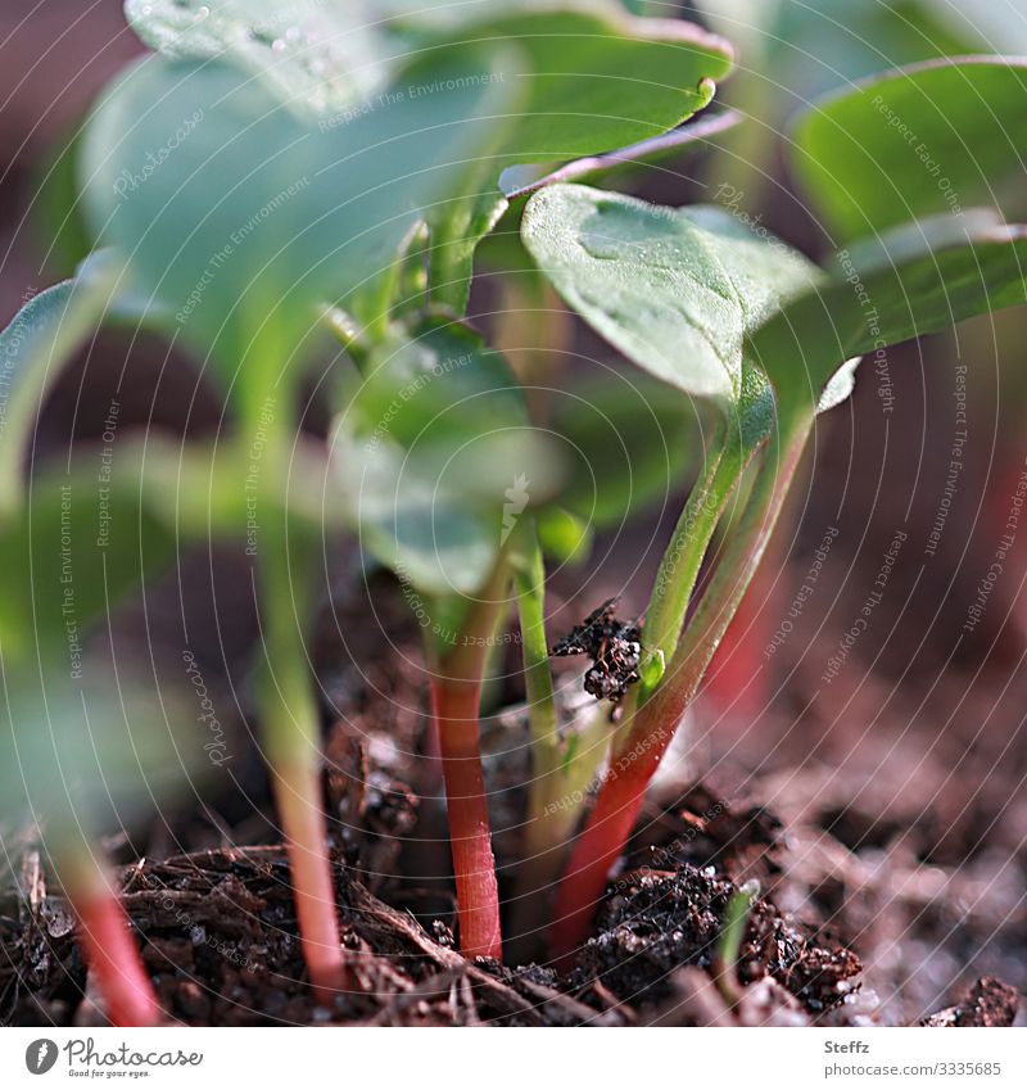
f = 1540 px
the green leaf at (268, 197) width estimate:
1.9 cm
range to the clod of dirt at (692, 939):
8.4 cm
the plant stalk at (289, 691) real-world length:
3.2 cm
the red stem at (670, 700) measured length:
3.3 cm
